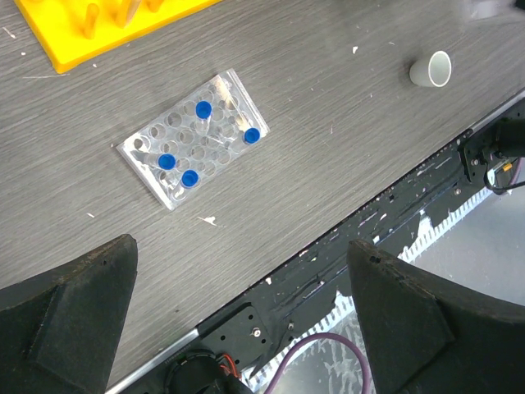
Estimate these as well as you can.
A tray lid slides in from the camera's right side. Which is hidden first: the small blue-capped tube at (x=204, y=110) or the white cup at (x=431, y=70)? the white cup
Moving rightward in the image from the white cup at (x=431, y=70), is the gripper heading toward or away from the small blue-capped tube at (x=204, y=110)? away from
